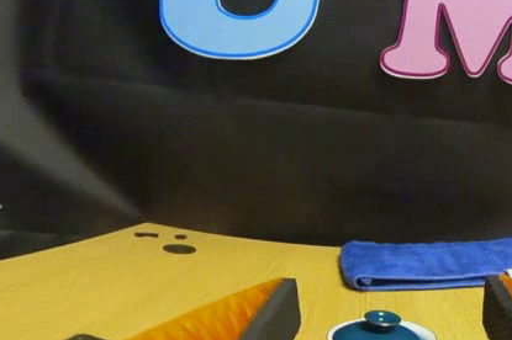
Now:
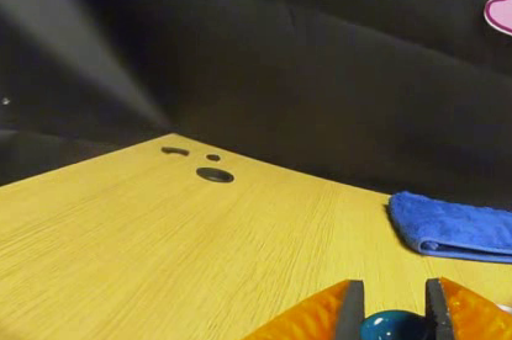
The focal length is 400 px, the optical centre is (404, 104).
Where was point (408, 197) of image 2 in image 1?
[357, 245]
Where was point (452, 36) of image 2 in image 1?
[358, 92]
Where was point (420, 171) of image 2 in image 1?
[372, 222]
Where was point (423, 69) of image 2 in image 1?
[342, 127]
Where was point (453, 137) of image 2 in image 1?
[389, 183]
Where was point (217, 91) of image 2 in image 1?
[173, 179]
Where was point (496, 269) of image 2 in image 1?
[437, 295]
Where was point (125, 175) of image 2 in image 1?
[101, 256]
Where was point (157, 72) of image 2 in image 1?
[119, 169]
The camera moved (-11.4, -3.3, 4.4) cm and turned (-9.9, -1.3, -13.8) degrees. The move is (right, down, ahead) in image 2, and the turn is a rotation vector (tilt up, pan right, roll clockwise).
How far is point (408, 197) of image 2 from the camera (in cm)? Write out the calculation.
Same point in image 1: (357, 245)
Lens distortion: too large to triangulate
Depth ≈ 60.6 cm
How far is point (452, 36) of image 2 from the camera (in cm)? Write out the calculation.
Same point in image 1: (358, 92)
Lens distortion: too large to triangulate
Depth ≈ 61.7 cm
